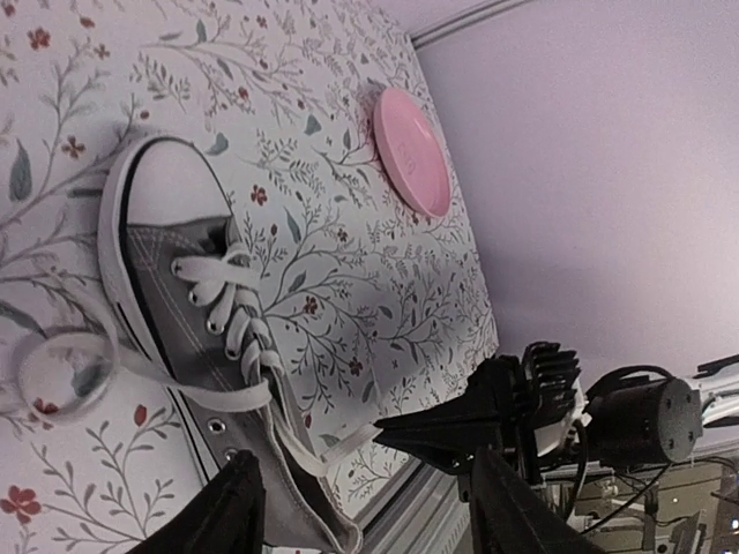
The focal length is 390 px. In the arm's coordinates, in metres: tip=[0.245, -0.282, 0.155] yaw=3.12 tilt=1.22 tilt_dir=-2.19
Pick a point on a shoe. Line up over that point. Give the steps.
Shoe: pixel (173, 283)
Spot straight below the gripper: (132, 439)
Gap right in the image ≈ -0.010 m, after correcting for the viewing angle (in raw pixels, the point is right of the landing spot)
Gap up in the image ≈ 0.075 m
Image right, in the arm's axes = (cos(yaw), sin(yaw)) = (cos(3.12), sin(3.12)) = (-1.000, 0.022)
Image up, in the arm's axes = (-sin(yaw), cos(yaw)) = (-0.022, -1.000)
Move = gap right * image right + gap up * image up = -0.010 * (-1.000, 0.022) + 0.075 * (-0.022, -1.000) = (0.008, -0.075) m
New position = tip + move = (0.245, -0.282) + (0.008, -0.075) = (0.253, -0.357) m
Distance to move = sqrt(0.008^2 + (-0.075)^2) = 0.075 m
Lined up before moving (within 0.02 m)? 0.075 >= 0.02, so no
